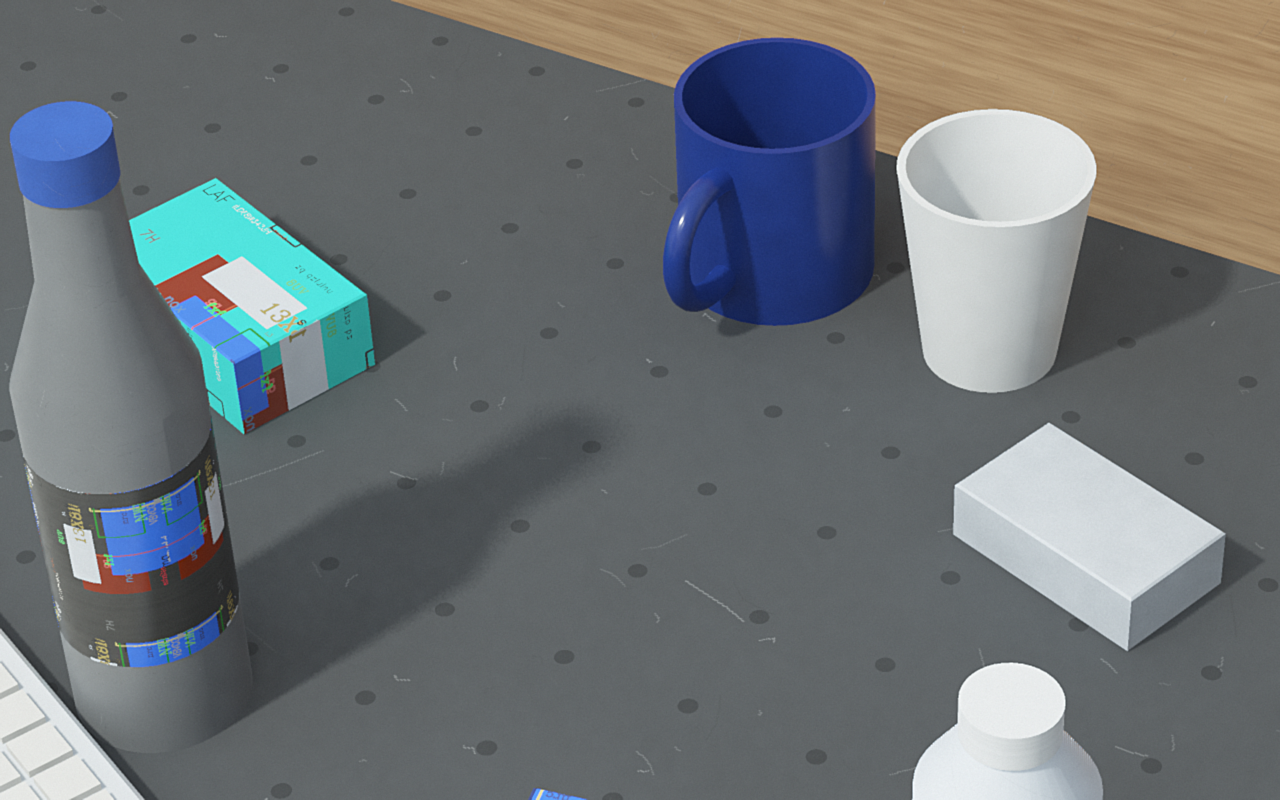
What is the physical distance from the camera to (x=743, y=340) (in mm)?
1259

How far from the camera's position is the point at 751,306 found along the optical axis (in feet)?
4.138

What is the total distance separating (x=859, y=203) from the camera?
1.248m

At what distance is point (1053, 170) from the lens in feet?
4.003

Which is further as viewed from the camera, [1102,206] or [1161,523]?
[1102,206]

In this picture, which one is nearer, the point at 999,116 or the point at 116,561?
the point at 116,561

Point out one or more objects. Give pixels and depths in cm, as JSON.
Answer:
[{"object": "mug", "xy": [773, 203], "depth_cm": 122.8}]

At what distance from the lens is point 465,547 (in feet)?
3.862

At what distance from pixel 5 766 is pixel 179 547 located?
9.7cm

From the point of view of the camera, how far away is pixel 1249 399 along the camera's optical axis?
1.222 meters

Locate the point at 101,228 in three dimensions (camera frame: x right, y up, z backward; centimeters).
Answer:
(-15.9, 5.1, -98.9)

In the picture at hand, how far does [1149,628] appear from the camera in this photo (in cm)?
112.7

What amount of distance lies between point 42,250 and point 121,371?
4.5 cm

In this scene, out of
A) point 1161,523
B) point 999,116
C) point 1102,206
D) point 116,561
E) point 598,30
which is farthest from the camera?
point 598,30

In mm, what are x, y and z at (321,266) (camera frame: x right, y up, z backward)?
(-119, 50, -1247)

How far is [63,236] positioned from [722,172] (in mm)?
312

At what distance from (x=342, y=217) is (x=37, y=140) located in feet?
1.168

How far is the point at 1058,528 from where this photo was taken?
113.7 centimetres
